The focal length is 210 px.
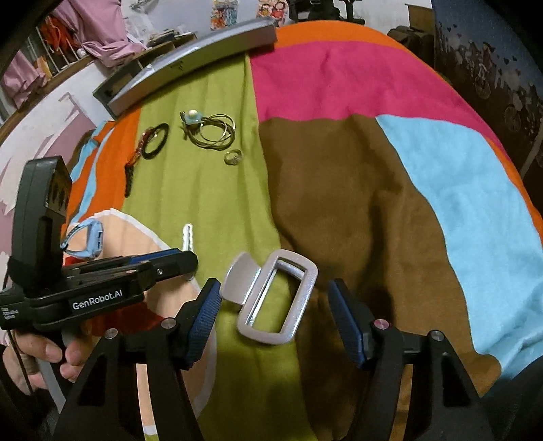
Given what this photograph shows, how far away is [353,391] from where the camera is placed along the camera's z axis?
0.09 metres

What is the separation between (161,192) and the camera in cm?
20.2

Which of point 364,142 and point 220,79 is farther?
point 220,79

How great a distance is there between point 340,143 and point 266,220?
0.11 metres

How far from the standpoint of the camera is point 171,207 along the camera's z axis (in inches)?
7.46

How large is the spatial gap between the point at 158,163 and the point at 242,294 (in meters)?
0.20

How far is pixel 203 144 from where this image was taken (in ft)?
0.73

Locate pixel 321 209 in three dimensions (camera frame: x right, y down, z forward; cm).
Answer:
(3.8, -1.5, 16.2)

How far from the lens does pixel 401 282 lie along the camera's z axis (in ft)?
0.36

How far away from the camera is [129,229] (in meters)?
0.20

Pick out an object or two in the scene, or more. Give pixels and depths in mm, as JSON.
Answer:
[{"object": "grey box", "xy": [190, 64], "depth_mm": 236}]

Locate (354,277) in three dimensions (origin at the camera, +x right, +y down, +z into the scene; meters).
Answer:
(0.056, 0.034, 0.133)

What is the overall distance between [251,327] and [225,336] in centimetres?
3.4

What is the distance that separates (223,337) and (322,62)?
339 mm

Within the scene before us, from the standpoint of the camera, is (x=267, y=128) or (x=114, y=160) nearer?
(x=267, y=128)

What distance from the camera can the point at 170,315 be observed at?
0.473 ft

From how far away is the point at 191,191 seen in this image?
20.0 cm

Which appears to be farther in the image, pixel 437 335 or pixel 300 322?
pixel 300 322
